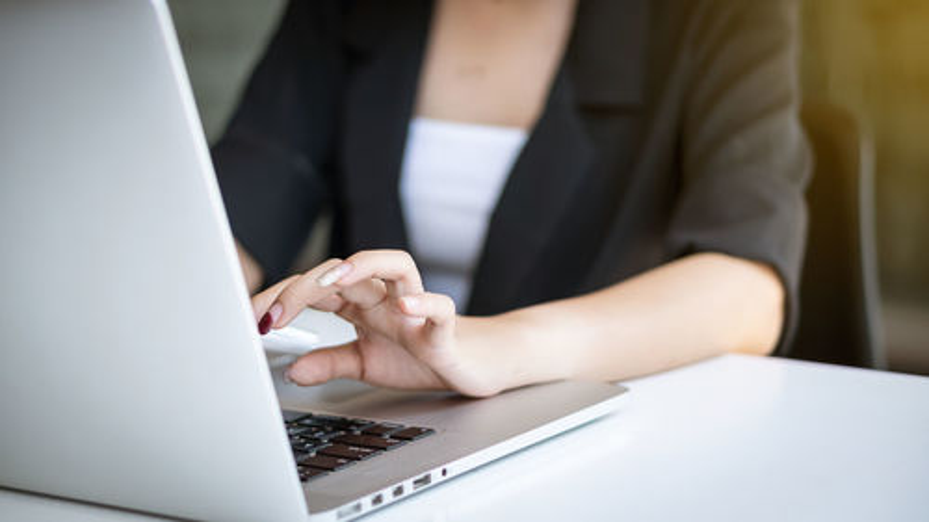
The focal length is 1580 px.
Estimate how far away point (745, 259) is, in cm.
171.4
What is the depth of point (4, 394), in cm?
111.0
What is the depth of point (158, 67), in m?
0.950
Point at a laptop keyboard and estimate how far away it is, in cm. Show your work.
Position in the image: (344, 441)
Opposite edges: (290, 446), (433, 430)
Apparent size = sqrt((433 - 290)**2 + (446 - 430)**2) = 144 px
True size ~ 11.0 cm
Depth = focal length * true size / apparent size = 1580 * 11.0 / 144 = 120.7 cm
